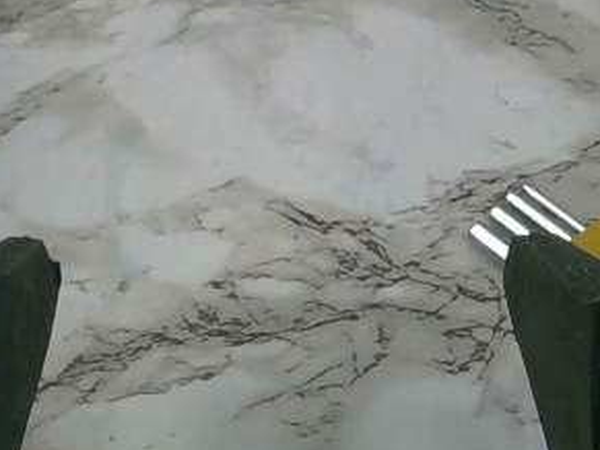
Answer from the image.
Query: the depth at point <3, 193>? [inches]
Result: 10.0 inches.
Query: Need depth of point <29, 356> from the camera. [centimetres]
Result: 14.2 centimetres.
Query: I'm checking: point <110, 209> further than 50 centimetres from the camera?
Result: No.
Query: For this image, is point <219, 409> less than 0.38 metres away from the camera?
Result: Yes.
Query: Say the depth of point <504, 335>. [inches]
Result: 8.5 inches.
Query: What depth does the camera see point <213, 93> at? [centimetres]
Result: 26.5 centimetres.
